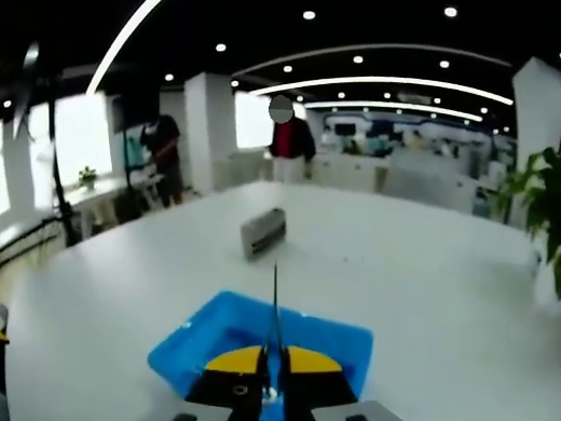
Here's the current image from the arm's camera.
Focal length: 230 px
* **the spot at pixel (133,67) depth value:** 277.5 centimeters
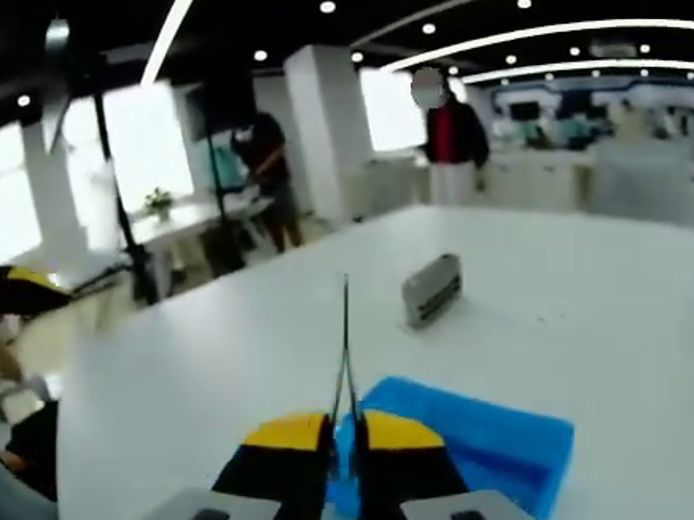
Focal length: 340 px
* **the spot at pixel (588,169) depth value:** 210.7 centimeters
